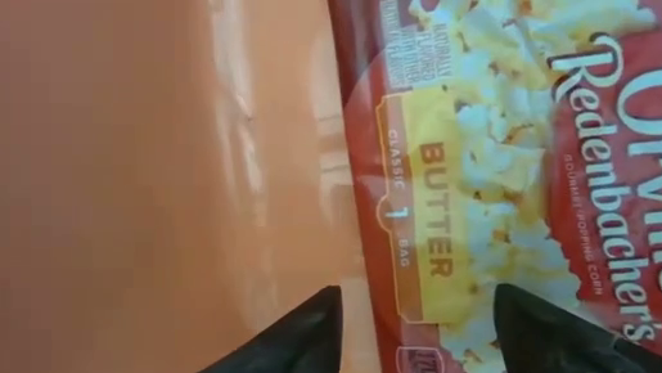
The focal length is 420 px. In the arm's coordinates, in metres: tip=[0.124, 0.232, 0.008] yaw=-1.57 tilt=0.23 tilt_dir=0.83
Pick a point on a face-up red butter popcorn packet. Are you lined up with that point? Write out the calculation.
Face-up red butter popcorn packet: pixel (549, 205)
Going straight down, the gripper lands at: (422, 308)
Gap right in the picture ≈ 0.029 m
Gap up in the picture ≈ 0.028 m
Picture right, in the arm's axes = (cos(yaw), sin(yaw)) = (cos(-1.57), sin(-1.57)) = (0.001, -1.000)
Picture up, in the arm's axes = (-sin(yaw), cos(yaw)) = (1.000, 0.001)
Move = gap right × picture right + gap up × picture up = 0.029 × (0.001, -1.000) + 0.028 × (1.000, 0.001) = (0.028, -0.029) m
Target = tip + move = (0.124, 0.232) + (0.028, -0.029) = (0.152, 0.203) m
Distance to move = √(0.028² + (-0.029)²) = 0.040 m
Lined up (within 0.02 m)? 0.040 ≥ 0.02, so no
